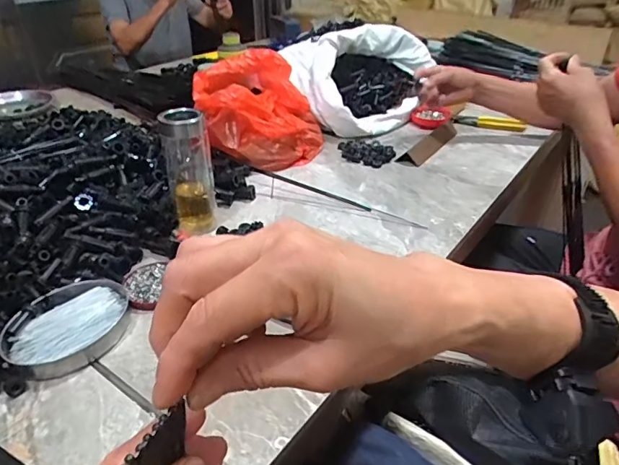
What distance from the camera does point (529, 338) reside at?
24.5cm

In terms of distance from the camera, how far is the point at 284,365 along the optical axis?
7.54 inches

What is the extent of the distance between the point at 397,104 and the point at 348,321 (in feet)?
3.087

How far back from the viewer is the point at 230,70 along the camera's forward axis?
3.078 ft

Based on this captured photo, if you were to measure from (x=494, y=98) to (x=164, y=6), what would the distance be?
1.136 m

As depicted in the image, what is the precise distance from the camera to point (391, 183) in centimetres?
83.3

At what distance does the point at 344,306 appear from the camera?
0.180m

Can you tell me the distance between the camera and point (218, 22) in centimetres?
167.6

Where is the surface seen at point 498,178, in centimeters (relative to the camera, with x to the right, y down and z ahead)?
(34.2, -9.8, 84.5)

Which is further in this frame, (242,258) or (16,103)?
(16,103)

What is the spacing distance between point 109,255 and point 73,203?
11.8cm

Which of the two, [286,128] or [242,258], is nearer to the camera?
[242,258]

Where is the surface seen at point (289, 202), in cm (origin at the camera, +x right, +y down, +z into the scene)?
(-3.3, -5.0, 78.5)

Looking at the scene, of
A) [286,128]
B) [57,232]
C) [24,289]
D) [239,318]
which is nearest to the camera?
[239,318]

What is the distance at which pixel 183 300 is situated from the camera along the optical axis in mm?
190

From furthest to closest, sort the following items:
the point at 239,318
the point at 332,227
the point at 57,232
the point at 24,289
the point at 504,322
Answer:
1. the point at 332,227
2. the point at 57,232
3. the point at 24,289
4. the point at 504,322
5. the point at 239,318

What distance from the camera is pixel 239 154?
33.77 inches

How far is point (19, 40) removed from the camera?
1805 mm

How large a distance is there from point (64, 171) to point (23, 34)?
1.431 m

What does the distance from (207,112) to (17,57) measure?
1452mm

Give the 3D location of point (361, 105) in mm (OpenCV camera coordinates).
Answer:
(119, -291, 1071)

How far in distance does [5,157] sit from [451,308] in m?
0.841

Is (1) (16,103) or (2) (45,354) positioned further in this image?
(1) (16,103)
